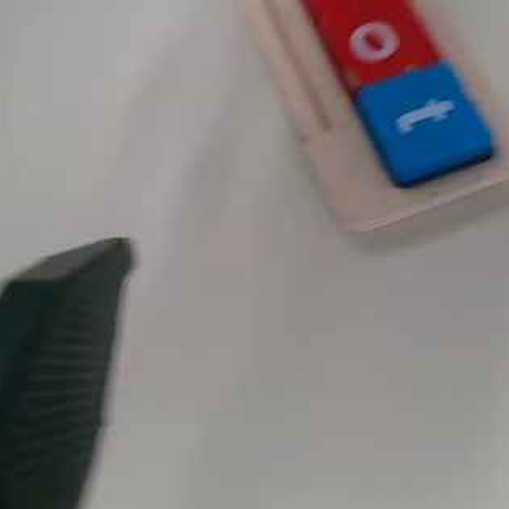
**Is there more horizontal room between the blue block at pixel <426, 126> and the right edge of the photo than between it and the left edge?**
no

**Would tapping the blue block at pixel <426, 126> from the right move it closer to the middle of the image?**
yes

**Is the pale wooden tray at pixel <365, 198> more or less of a hazard to an arm working on the right side of the view than to one on the left?**
more

